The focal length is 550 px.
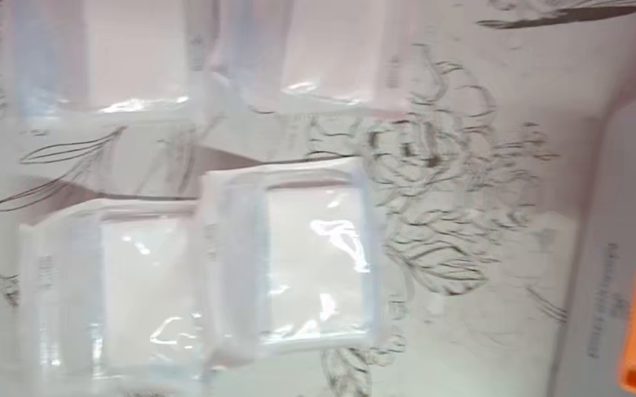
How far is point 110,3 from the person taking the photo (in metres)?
0.279

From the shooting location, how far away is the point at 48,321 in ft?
0.949

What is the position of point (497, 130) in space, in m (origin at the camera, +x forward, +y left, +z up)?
(0.310, -0.100, 0.037)

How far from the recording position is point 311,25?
0.948ft

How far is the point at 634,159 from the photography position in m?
0.278

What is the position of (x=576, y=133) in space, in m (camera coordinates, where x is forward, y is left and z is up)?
(0.315, -0.147, 0.035)

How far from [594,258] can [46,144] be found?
0.296 m

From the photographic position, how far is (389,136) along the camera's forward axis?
11.99 inches

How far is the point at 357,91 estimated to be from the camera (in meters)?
0.295

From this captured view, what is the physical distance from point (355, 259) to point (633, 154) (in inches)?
5.93

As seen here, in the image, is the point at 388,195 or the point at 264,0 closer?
the point at 264,0

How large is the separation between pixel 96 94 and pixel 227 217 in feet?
0.297

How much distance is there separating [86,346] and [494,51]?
0.268m

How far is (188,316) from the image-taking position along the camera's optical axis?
0.291 meters

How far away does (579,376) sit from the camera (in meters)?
0.290

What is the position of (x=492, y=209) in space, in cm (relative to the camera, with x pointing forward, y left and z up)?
(31.2, -9.7, -0.6)

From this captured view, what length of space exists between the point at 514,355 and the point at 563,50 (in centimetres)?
16.4

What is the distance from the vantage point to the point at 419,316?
311 mm

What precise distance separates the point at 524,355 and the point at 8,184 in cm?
29.7

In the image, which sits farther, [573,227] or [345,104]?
[573,227]
